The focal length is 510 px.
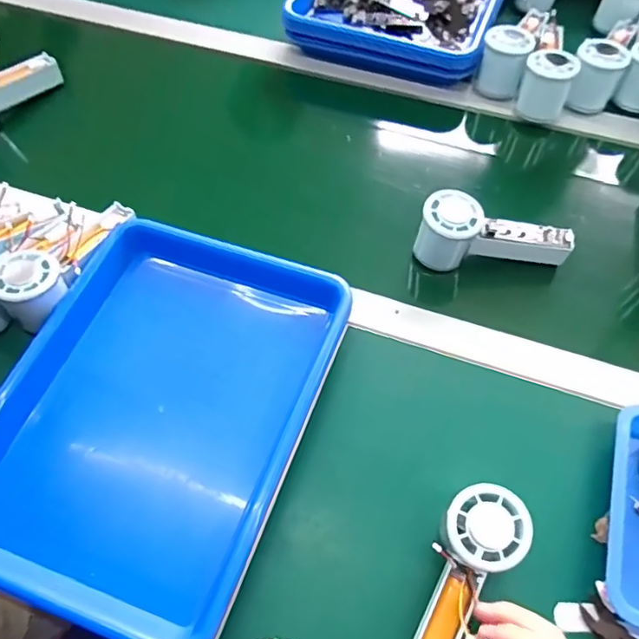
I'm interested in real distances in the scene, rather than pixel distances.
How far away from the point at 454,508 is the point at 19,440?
365mm

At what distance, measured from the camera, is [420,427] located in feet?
1.505

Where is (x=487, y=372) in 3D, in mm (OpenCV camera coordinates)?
(159, 52, 475)

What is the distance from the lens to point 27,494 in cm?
43.0

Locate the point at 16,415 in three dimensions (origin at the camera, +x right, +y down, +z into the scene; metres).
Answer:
(-0.260, 0.085, 0.446)

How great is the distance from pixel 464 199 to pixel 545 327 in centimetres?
24.7

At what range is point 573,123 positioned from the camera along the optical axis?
2.106 ft

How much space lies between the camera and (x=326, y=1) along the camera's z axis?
0.731 m

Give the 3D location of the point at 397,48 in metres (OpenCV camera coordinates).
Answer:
(0.102, -0.341, 0.691)

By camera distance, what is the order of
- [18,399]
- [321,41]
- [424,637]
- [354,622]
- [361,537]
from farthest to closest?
[321,41] > [18,399] > [361,537] > [354,622] > [424,637]

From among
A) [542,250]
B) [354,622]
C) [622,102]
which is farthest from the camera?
[622,102]

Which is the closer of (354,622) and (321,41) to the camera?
(354,622)

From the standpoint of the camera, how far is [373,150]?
119.8 centimetres

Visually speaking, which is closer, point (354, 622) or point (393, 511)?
point (354, 622)

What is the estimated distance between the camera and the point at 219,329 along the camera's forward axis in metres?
0.497

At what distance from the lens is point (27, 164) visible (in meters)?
0.742

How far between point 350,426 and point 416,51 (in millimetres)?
494

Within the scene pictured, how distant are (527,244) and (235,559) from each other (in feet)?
1.300

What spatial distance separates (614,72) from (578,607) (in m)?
0.575

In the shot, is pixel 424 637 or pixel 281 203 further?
pixel 281 203

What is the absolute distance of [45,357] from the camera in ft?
1.531

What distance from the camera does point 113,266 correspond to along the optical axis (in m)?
0.519

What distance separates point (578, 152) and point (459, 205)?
322 millimetres
